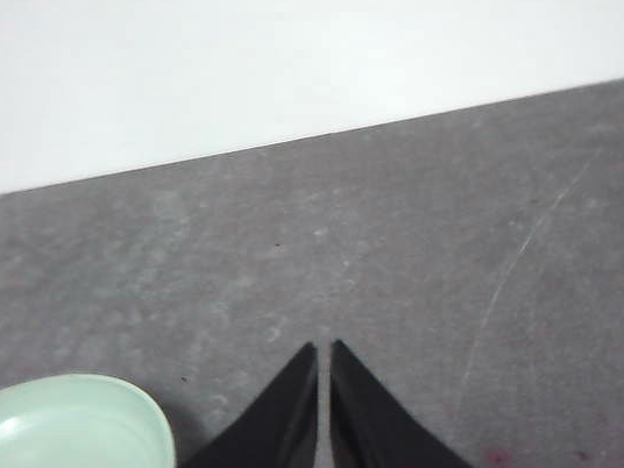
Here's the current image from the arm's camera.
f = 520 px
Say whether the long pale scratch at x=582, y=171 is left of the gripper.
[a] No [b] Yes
[a]
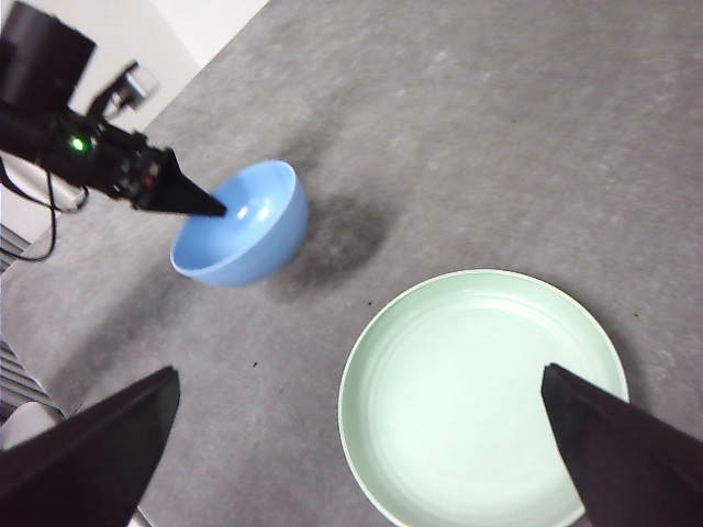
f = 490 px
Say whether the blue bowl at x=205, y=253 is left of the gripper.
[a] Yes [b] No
[a]
